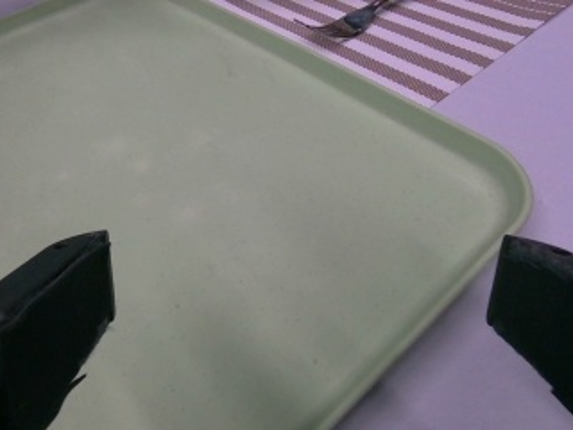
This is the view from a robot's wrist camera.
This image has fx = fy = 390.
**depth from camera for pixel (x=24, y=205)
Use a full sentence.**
The camera sees pixel (x=24, y=205) at a depth of 7.5 in.

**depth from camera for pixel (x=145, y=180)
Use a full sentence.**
The camera sees pixel (x=145, y=180) at a depth of 7.7 in.

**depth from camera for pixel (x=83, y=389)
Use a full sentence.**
The camera sees pixel (x=83, y=389) at a depth of 5.3 in.

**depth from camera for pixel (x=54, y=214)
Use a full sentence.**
The camera sees pixel (x=54, y=214) at a depth of 7.3 in.

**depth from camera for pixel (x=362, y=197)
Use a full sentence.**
The camera sees pixel (x=362, y=197) at a depth of 7.1 in.

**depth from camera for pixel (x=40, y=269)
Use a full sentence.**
The camera sees pixel (x=40, y=269) at a depth of 2.7 in.

